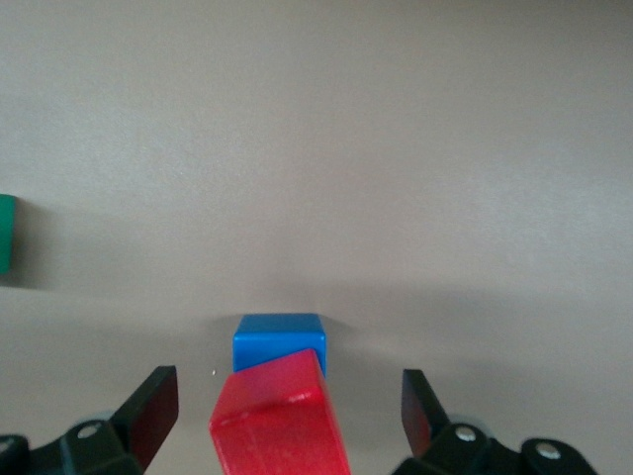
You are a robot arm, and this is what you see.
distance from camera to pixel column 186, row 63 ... 24 centimeters
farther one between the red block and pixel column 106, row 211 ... Pixel column 106, row 211
